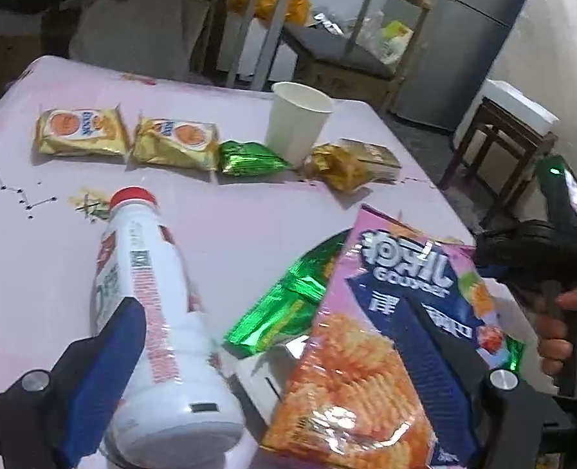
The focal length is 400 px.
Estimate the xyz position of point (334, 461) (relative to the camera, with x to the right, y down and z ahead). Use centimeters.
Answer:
(2.5, 11.7, 17.7)

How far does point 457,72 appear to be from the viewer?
1.88 metres

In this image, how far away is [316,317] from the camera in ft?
0.81

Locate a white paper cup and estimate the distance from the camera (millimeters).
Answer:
(296, 119), 404 millimeters

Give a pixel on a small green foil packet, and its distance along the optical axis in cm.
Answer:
(249, 159), 39.8 cm

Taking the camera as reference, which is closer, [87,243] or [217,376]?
[217,376]

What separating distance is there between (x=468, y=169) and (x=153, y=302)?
189.4 cm

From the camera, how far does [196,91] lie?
1.756 ft

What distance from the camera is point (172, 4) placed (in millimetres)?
1278

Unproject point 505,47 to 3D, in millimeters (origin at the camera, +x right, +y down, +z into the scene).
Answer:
(1128, -924, 1638)

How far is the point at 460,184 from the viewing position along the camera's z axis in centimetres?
170.8

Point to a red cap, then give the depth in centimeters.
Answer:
[133,194], 27.2 centimeters

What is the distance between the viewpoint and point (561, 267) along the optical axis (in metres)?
0.26

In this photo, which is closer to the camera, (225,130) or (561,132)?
(225,130)

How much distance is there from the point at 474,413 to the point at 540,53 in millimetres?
1997

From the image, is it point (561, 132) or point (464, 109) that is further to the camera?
point (464, 109)

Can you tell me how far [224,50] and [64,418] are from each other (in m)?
1.87

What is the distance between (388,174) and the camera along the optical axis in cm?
49.2

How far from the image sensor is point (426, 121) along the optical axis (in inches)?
82.15

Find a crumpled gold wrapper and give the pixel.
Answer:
(333,168)

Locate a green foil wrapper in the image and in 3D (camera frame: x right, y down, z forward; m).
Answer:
[287, 300], at (0.000, 0.048, 0.286)

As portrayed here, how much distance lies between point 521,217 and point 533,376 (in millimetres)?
1539
